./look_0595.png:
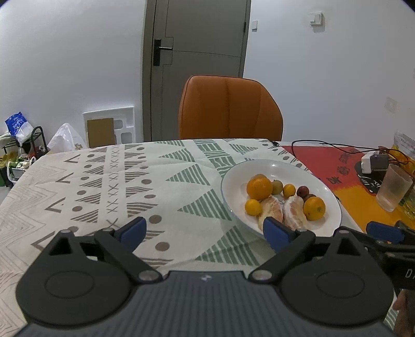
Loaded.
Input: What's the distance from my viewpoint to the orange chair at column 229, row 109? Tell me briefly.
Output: 30.7 inches.
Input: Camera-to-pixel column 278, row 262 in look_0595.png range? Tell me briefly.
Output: About 2.6 inches from the camera.
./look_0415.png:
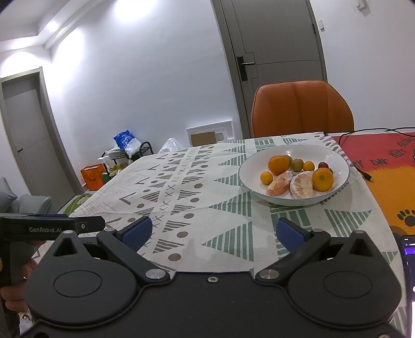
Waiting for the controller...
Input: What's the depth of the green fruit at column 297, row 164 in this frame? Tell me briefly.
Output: 14.1 inches, roughly.
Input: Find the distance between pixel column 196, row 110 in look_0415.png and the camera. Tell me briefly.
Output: Its depth is about 71.1 inches.
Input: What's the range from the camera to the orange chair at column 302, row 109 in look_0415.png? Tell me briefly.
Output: It's 30.6 inches away.
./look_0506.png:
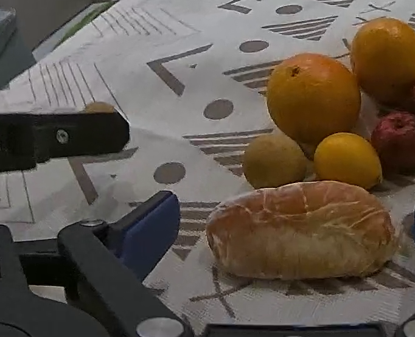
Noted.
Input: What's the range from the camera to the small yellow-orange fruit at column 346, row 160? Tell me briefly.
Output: I'd estimate 6.5 inches.
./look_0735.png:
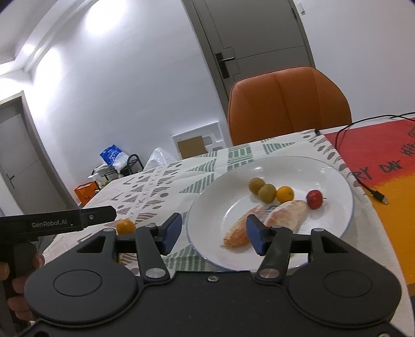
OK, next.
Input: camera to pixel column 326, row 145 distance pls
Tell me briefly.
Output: I'd estimate 12.6 inches.
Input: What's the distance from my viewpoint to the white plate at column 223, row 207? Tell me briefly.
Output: Depth: 11.0 inches.
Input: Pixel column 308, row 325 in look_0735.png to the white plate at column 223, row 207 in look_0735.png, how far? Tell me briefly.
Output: Roughly 9.8 inches in a straight line.
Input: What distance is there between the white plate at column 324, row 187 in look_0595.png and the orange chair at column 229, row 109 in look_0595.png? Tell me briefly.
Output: About 22.3 inches, straight-line.
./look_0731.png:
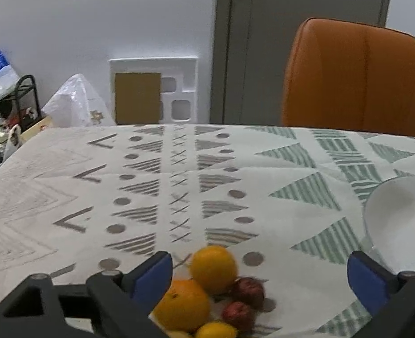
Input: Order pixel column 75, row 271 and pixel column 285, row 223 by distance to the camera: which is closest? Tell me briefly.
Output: Pretty sure it's pixel column 75, row 271.
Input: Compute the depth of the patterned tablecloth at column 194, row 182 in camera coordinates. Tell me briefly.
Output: About 14.8 inches from the camera.
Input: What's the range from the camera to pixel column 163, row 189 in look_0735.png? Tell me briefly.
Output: I'd estimate 16.3 inches.
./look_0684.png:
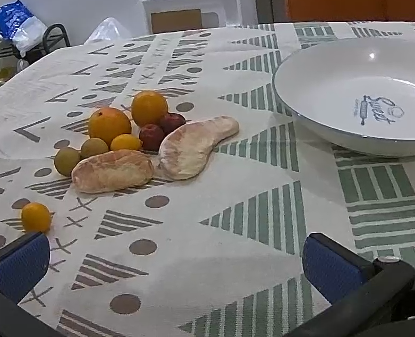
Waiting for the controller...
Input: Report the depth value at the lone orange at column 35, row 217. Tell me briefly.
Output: 11.0 inches or so.
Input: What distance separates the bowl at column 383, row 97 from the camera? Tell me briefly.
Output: Depth: 14.4 inches.
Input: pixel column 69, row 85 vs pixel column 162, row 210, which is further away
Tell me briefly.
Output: Pixel column 69, row 85 is deeper.
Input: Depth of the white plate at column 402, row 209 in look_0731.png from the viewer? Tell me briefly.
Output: 12.3 inches or so.
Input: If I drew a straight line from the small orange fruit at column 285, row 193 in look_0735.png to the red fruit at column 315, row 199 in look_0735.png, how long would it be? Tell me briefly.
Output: Around 1.7 inches, point to point.
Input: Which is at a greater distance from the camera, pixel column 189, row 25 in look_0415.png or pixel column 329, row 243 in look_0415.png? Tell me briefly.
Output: It's pixel column 189, row 25 in look_0415.png.
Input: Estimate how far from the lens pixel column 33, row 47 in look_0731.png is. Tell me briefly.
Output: Around 61.2 inches.
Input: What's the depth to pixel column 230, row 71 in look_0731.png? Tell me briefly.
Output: Maybe 64.5 inches.
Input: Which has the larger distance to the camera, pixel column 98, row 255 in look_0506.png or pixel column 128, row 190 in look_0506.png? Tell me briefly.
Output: Pixel column 128, row 190 in look_0506.png is deeper.
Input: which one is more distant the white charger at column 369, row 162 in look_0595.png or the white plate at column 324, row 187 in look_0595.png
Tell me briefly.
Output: The white charger sits farther back.
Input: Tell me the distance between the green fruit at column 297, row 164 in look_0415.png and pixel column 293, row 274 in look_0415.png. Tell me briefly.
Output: Roughly 13.3 inches.
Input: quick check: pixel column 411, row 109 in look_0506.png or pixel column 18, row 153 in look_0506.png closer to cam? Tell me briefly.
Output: Pixel column 18, row 153 in look_0506.png is nearer the lens.
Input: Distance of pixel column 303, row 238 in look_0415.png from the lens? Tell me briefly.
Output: Estimated at 3.5 inches.
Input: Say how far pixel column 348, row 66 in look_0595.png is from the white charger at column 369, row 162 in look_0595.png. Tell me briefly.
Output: That's roughly 21.3 inches.
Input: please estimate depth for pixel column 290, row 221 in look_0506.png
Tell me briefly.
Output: About 6.2 inches from the camera.
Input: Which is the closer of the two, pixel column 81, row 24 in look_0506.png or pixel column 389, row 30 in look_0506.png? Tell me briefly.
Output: Pixel column 389, row 30 in look_0506.png sits closer.
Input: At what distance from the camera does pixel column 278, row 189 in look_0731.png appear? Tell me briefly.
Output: 14.4 inches from the camera.
